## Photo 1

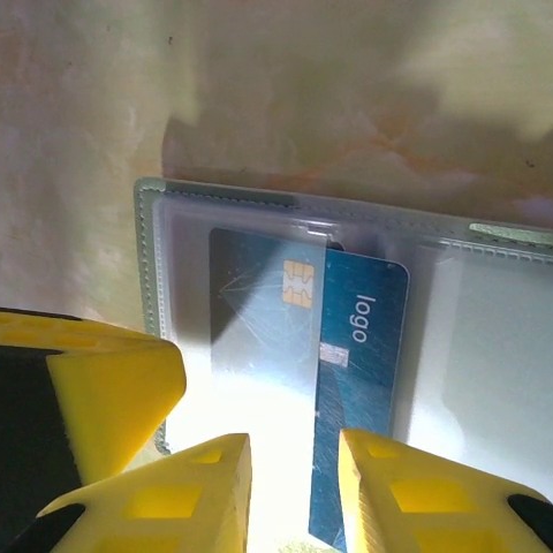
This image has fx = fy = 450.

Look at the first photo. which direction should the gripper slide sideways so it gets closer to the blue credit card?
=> right
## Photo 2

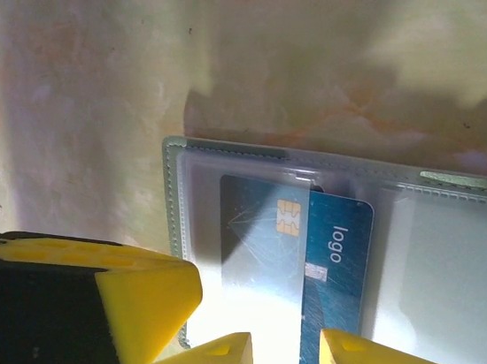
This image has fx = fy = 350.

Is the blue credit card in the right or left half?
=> right
